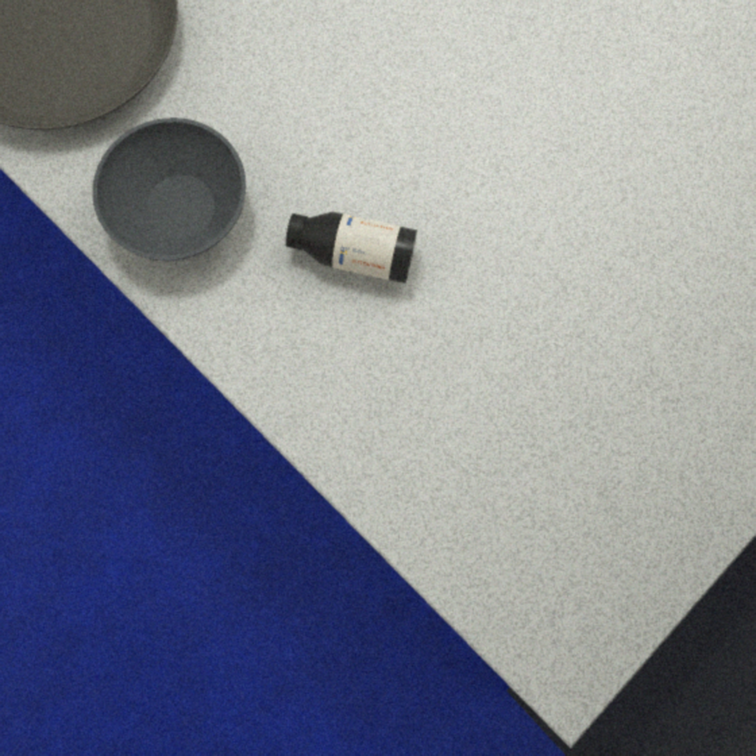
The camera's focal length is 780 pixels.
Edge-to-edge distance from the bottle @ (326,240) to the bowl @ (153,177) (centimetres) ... 4.1 centimeters
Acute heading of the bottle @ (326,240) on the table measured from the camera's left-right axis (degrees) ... 13°
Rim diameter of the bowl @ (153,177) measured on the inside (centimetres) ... 12.3 centimeters
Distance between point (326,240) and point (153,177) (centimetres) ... 17.9 centimeters
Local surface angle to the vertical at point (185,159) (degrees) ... 48°
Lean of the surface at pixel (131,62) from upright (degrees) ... 90°
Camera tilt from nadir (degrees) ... 12°
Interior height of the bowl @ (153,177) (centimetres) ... 4.0 centimeters
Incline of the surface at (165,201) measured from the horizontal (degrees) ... 0°
